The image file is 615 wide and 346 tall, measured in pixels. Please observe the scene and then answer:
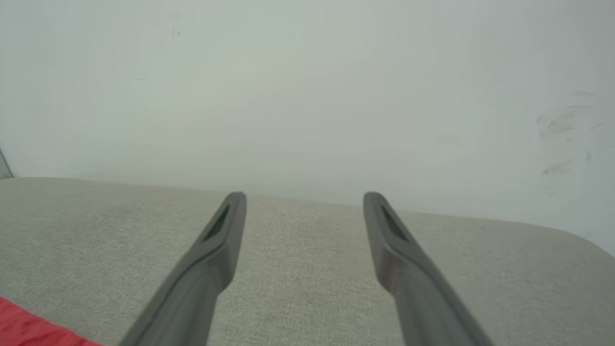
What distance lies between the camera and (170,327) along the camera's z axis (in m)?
0.061

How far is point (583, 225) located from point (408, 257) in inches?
29.49

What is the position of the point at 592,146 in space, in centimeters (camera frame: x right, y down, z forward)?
(52.1, -4.9, 53.9)

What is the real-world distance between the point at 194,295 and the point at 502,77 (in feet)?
2.018

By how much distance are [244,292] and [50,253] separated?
9.89 inches

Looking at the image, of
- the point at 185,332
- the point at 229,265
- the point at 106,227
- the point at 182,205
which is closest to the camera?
the point at 185,332

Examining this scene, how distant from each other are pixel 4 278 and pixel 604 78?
0.898m

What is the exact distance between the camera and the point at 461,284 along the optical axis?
31.4 centimetres

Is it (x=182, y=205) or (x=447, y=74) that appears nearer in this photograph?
(x=182, y=205)

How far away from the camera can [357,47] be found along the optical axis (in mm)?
546

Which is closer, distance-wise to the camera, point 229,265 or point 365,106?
point 229,265

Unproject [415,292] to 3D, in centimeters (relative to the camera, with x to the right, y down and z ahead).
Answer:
(2.6, 2.9, 7.1)

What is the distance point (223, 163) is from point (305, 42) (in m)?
0.317

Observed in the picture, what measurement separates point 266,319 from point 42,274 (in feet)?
0.844

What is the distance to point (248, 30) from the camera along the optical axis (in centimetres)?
56.8

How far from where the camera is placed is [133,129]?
2.304ft

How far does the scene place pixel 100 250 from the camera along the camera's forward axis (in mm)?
346

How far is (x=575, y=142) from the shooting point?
21.36 inches

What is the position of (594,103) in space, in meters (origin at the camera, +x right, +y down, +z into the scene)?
(0.498, -0.121, 0.513)

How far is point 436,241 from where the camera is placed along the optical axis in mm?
386

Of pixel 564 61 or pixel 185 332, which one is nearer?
pixel 185 332

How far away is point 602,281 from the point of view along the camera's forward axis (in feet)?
1.084

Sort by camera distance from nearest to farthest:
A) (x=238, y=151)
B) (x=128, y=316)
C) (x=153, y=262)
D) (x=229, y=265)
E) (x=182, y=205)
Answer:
(x=229, y=265) → (x=128, y=316) → (x=153, y=262) → (x=182, y=205) → (x=238, y=151)
